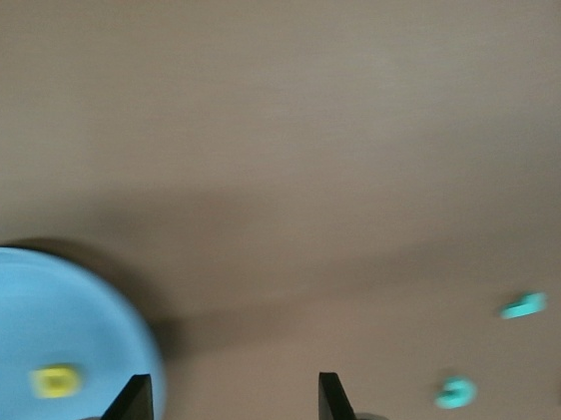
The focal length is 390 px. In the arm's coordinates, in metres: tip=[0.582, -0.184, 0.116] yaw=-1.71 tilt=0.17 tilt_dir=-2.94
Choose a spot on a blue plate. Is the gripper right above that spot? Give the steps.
Blue plate: at (28, 349)
Spot straight below the gripper: (236, 286)
Offset right in the picture ≈ -0.155 m
Offset up in the picture ≈ -0.041 m
Picture right, in the arm's axes = (cos(yaw), sin(yaw)) = (cos(-1.71), sin(-1.71)) = (-0.139, -0.990)
Picture up, in the arm's axes = (-sin(yaw), cos(yaw)) = (0.990, -0.139)
Move = offset right × picture right + offset up × picture up = -0.155 × (-0.139, -0.990) + (-0.041) × (0.990, -0.139) = (-0.019, 0.159) m
New position = tip + move = (0.582, -0.184) + (-0.019, 0.159) = (0.563, -0.025) m
Distance to move = √((-0.019)² + 0.159²) = 0.160 m
Lined up (within 0.02 m)? 0.160 ≥ 0.02, so no
